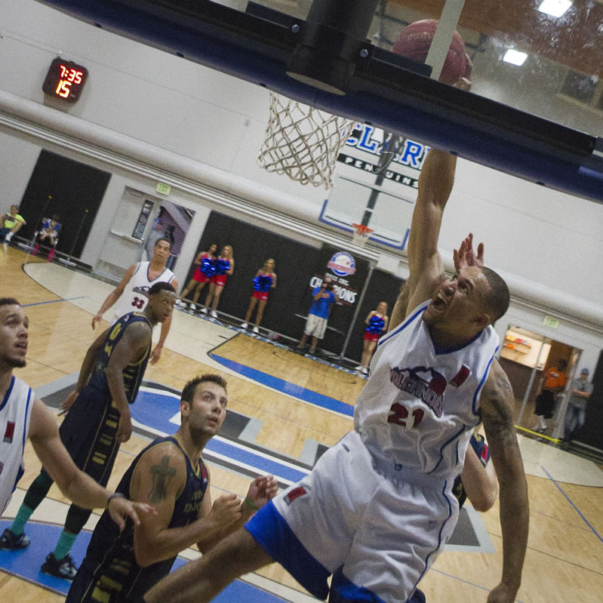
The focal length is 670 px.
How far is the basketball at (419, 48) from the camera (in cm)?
244.1
